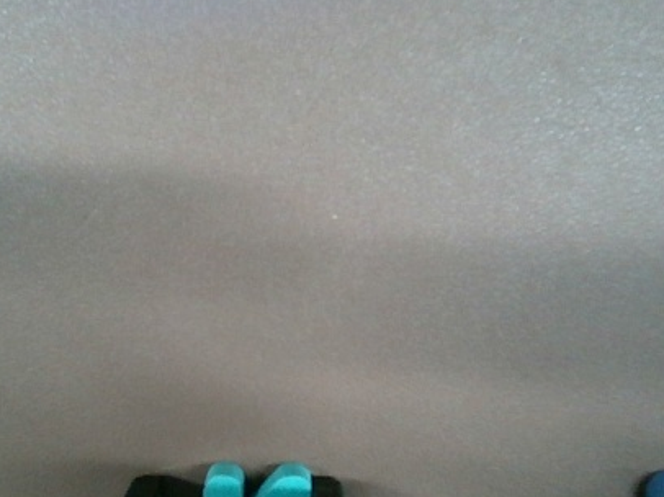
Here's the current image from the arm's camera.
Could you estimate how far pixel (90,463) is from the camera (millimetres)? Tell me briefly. The camera's distance to pixel (90,463) comes out to 143 mm.
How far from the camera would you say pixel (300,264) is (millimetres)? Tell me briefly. The image puts pixel (300,264) at a depth of 142 mm.
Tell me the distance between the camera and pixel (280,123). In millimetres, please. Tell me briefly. In camera coordinates, pixel (280,123) has a depth of 138 mm.
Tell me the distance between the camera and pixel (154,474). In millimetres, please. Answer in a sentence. In this image, the depth of pixel (154,474) is roughly 145 mm.
